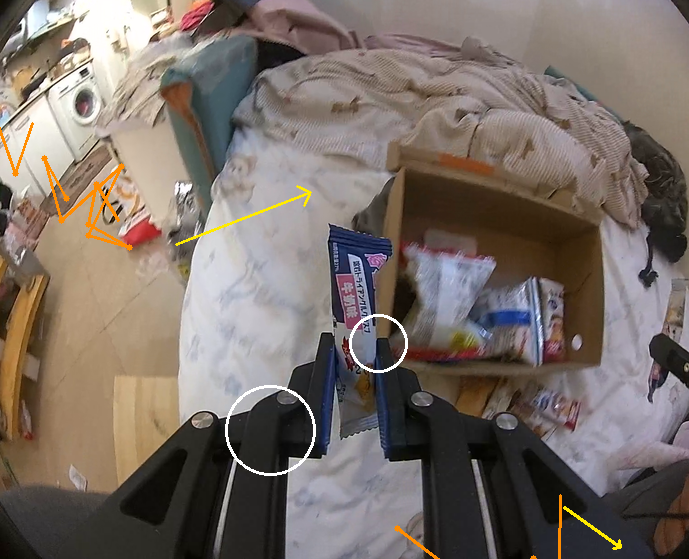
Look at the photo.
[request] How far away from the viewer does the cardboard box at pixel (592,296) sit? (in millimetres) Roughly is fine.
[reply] 250 mm
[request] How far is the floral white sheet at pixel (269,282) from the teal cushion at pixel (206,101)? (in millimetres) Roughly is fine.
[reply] 328 mm
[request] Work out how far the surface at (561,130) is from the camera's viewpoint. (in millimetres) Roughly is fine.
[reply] 389 mm
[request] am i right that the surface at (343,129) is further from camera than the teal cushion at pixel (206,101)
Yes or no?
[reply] yes
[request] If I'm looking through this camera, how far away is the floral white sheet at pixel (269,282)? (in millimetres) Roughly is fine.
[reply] 342 mm
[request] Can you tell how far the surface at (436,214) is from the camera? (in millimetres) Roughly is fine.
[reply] 329 mm
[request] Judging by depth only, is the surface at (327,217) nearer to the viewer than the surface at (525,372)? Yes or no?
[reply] no
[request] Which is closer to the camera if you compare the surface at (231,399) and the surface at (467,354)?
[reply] the surface at (467,354)
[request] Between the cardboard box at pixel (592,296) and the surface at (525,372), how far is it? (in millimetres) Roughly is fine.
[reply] 156 mm
